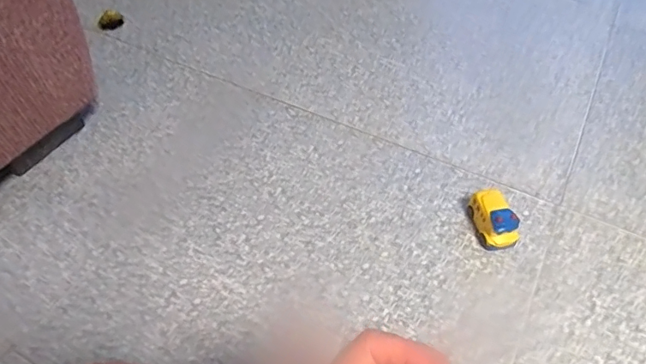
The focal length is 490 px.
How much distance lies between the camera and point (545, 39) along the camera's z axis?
1134 millimetres

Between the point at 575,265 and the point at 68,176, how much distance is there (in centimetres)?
86.7

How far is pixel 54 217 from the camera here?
31.81 inches

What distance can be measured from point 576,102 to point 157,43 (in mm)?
931

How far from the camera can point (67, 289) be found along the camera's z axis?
71.9 centimetres

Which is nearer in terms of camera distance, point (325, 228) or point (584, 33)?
point (325, 228)

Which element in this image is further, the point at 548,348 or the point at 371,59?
the point at 371,59

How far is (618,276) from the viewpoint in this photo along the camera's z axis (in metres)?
0.734

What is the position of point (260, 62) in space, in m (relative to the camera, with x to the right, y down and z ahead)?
(-0.140, -0.265, 1.077)

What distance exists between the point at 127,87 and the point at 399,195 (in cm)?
62.4

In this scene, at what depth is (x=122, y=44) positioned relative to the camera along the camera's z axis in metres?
1.144

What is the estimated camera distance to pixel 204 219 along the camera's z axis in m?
0.799

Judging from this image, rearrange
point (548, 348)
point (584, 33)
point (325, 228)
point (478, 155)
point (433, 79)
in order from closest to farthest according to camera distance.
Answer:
point (548, 348) < point (325, 228) < point (478, 155) < point (433, 79) < point (584, 33)

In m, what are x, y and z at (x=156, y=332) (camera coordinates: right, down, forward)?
(-0.232, 0.209, 0.674)

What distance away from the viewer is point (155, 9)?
1.231 meters

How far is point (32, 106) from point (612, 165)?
100.6cm

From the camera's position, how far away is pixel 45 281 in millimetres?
732

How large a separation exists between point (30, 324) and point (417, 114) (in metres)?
0.744

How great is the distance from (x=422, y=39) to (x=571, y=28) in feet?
1.192

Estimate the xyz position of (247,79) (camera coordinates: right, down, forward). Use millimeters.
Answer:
(-163, -221, 1046)

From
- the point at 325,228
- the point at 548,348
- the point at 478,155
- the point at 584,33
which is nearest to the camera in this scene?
the point at 548,348

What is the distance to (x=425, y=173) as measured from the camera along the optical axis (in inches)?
33.96
